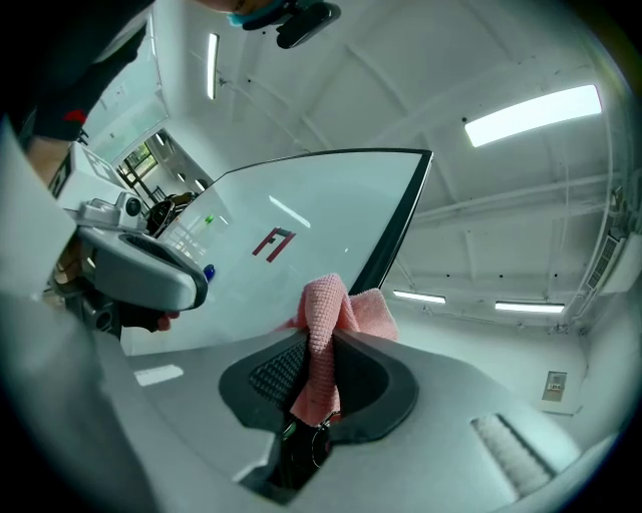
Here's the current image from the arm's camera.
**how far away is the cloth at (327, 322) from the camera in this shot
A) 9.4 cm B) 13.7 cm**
A

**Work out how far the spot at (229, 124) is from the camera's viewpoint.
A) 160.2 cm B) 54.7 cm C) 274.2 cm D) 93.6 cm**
C

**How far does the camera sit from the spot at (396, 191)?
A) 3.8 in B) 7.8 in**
B

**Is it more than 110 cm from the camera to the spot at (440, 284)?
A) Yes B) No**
A

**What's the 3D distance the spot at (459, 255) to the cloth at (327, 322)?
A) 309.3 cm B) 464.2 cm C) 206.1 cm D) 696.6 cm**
A

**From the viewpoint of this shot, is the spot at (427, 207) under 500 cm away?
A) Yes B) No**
A

